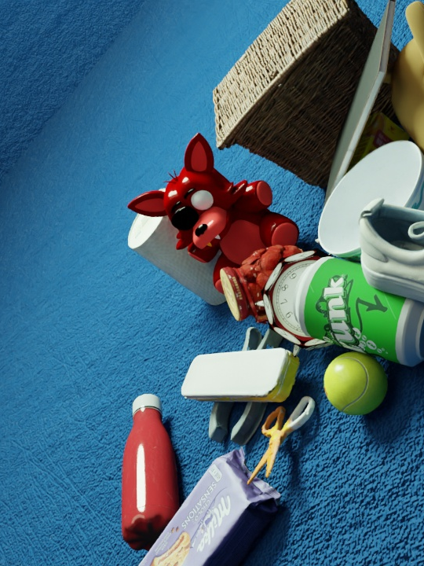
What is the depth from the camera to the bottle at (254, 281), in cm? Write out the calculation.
Opposite edges: (301, 249), (236, 319)
Real size parallel to the image plane ~ 12.1 cm
Size in the image = sqrt((301 - 236)**2 + (319 - 249)**2) = 96 px
Focal length ~ 720 px
Distance from the camera = focal length * real size / size in the image = 720 * 12.1 / 96 = 90.8 cm
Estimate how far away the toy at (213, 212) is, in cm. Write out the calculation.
Opposite edges: (188, 142), (296, 244)
Real size parallel to the image plane ~ 20.4 cm
Size in the image = sqrt((296 - 188)**2 + (244 - 142)**2) = 149 px
Distance from the camera = focal length * real size / size in the image = 720 * 20.4 / 149 = 98.6 cm
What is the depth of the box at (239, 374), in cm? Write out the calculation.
Opposite edges: (185, 375), (296, 374)
Real size parallel to the image plane ~ 13.9 cm
Size in the image = sqrt((296 - 185)**2 + (375 - 374)**2) = 111 px
Distance from the camera = focal length * real size / size in the image = 720 * 13.9 / 111 = 90.2 cm
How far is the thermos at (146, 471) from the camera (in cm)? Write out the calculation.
Opposite edges: (148, 393), (148, 548)
Real size parallel to the image plane ~ 21.2 cm
Size in the image = 548 - 393 = 155 px
Distance from the camera = focal length * real size / size in the image = 720 * 21.2 / 155 = 98.5 cm
